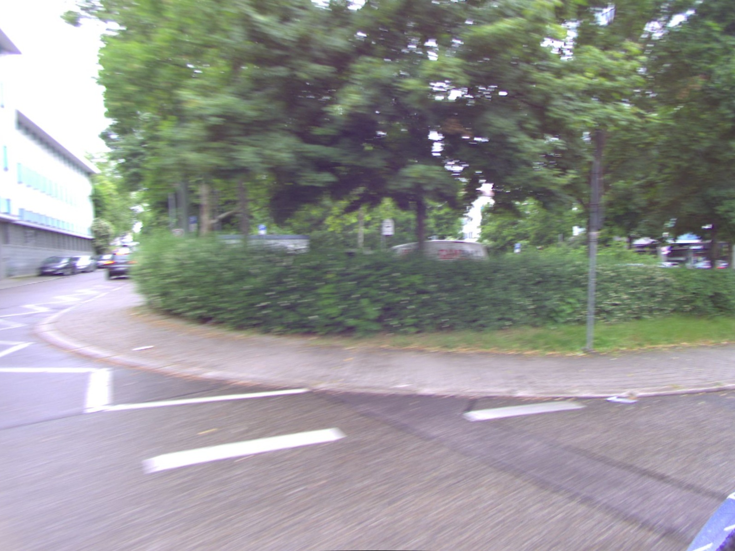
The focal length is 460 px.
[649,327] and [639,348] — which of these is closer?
[639,348]

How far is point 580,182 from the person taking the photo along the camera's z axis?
1047 cm

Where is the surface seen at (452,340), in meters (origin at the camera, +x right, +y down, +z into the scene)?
(1.48, 1.10, 7.95)

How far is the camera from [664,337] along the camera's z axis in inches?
358

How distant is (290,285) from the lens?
8.03 metres

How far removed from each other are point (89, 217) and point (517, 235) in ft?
161

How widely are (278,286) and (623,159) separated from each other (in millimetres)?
7914

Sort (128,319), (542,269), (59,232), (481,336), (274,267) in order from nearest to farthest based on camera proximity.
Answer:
1. (274,267)
2. (481,336)
3. (542,269)
4. (128,319)
5. (59,232)

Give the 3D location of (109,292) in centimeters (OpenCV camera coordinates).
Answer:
(-1005, 63, 1797)

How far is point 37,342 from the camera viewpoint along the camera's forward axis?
8.12 metres

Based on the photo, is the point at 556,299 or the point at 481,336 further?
the point at 556,299

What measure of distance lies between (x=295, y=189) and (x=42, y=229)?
138 ft

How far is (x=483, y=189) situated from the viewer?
1125 cm

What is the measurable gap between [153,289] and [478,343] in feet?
23.6

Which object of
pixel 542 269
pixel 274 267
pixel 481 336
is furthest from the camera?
pixel 542 269

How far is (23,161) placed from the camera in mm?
35649

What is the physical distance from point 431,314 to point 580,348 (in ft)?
8.81

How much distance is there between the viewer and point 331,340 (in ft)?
25.9

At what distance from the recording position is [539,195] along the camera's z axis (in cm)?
955

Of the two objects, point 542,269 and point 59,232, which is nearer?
point 542,269

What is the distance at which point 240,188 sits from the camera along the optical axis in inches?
456

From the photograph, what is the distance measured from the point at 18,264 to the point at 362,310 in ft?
119

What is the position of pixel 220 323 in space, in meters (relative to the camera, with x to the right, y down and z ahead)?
(-2.87, 0.91, 9.00)
